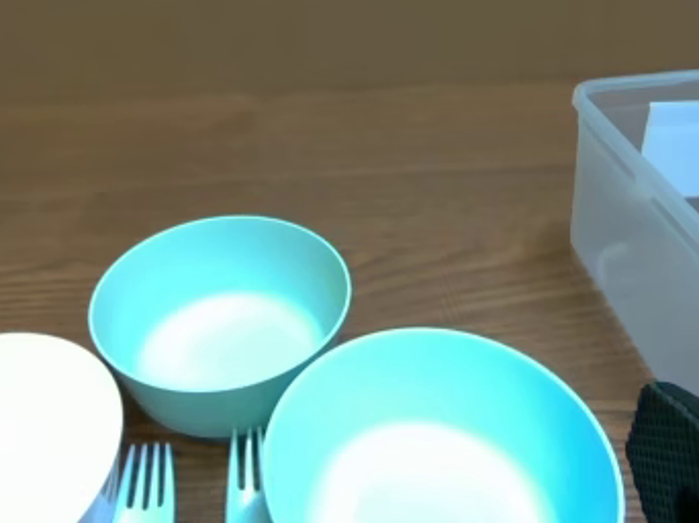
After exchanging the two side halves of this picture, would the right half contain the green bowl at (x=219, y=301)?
Yes
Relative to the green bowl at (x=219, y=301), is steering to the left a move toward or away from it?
Toward
